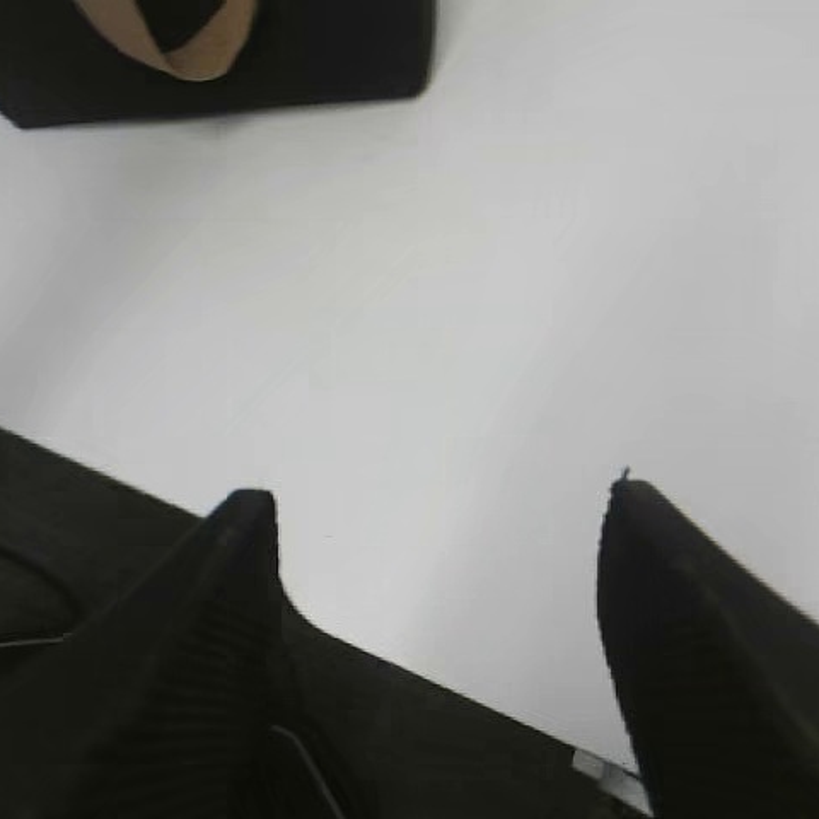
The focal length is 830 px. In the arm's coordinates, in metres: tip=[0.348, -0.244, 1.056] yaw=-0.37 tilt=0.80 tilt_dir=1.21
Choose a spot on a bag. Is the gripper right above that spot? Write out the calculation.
Bag: pixel (209, 58)
Going straight down, the gripper lands at: (437, 658)
Offset right in the image ≈ -0.115 m
Offset up in the image ≈ 0.293 m
Image right, in the arm's axes = (cos(yaw), sin(yaw)) = (cos(-0.37), sin(-0.37)) = (0.932, -0.362)
Image up, in the arm's axes = (-sin(yaw), cos(yaw)) = (0.362, 0.932)
Move = offset right × image right + offset up × image up = -0.115 × (0.932, -0.362) + 0.293 × (0.362, 0.932) = (-0.001, 0.315) m
New position = tip + move = (0.348, -0.244) + (-0.001, 0.315) = (0.347, 0.071) m
Length of the move = √((-0.001)² + 0.315²) = 0.315 m
Lined up (within 0.02 m)? 0.315 ≥ 0.02, so no
